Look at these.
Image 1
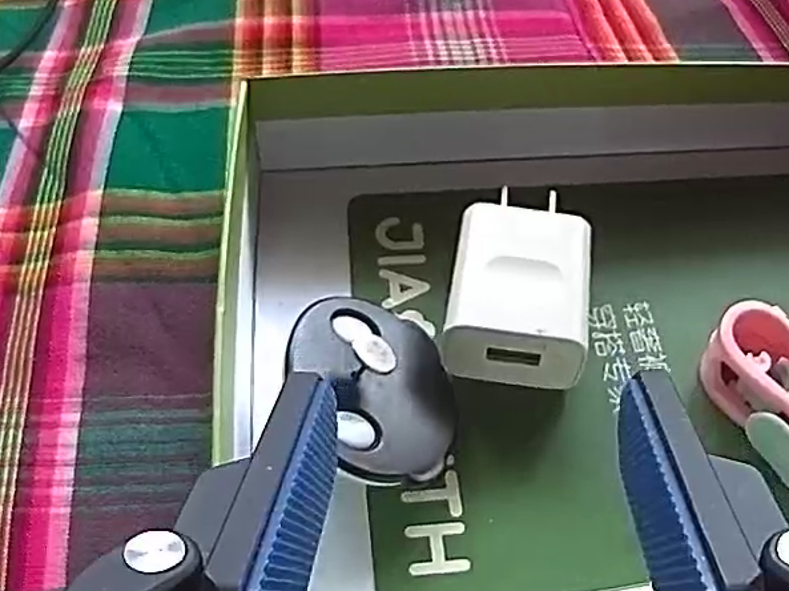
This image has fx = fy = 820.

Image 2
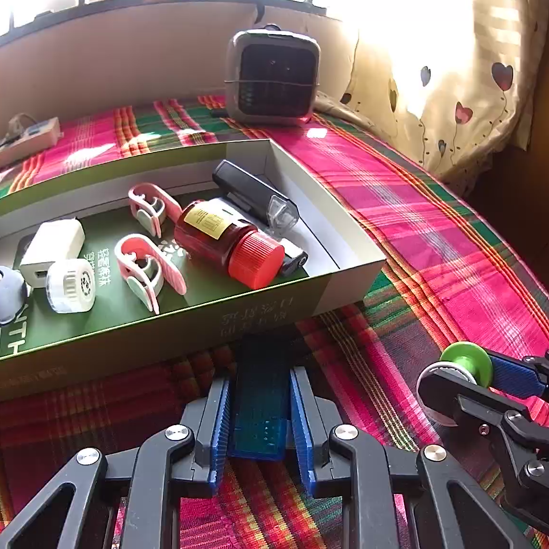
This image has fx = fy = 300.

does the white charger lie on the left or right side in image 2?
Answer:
Left
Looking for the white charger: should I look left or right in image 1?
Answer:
Right
